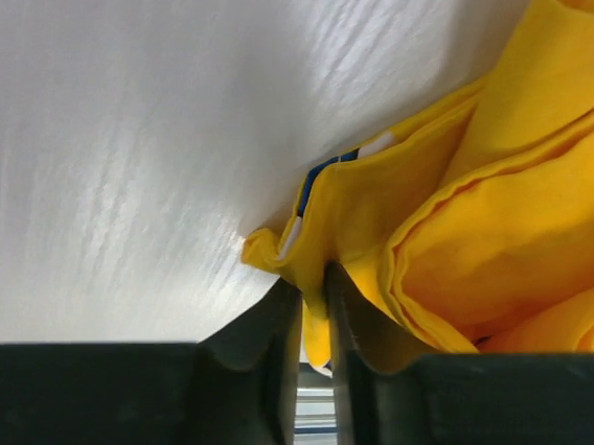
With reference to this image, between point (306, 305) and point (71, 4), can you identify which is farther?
point (306, 305)

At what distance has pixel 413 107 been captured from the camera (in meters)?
0.100

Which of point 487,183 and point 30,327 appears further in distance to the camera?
point 30,327

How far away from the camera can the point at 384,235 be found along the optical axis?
13.2cm

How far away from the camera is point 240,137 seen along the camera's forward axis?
0.099 metres

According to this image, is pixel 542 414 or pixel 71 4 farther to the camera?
pixel 71 4

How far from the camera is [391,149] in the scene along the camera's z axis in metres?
0.106

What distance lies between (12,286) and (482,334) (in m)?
0.166

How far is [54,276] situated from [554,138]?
0.481ft

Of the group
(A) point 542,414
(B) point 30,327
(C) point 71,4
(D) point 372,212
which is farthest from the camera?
(B) point 30,327

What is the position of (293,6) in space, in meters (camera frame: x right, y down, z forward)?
(-0.001, -0.042, 0.078)

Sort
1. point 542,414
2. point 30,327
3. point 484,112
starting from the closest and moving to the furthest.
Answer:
point 542,414
point 484,112
point 30,327

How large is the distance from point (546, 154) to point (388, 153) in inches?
1.61

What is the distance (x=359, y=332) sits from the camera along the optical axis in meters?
0.083

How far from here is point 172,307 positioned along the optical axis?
15.0 centimetres

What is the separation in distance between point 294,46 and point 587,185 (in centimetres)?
8.9

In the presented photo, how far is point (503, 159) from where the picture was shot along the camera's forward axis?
10.5cm

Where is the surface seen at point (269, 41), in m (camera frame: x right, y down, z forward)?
(-0.006, -0.037, 0.083)

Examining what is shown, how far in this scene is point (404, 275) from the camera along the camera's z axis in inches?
5.40

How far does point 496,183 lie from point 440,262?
0.035 m

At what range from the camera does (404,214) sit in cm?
12.7

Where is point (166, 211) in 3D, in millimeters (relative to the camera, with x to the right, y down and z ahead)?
(-36, -3, 114)

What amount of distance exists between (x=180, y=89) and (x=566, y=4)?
0.273 ft
